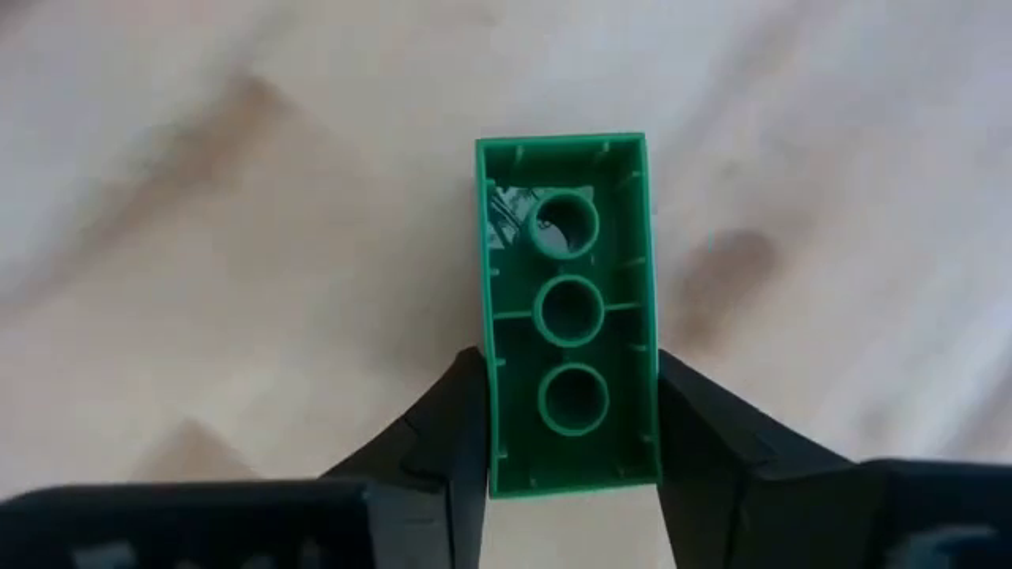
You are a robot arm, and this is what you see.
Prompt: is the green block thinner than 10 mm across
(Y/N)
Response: N

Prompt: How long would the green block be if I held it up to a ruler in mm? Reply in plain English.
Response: About 62 mm.

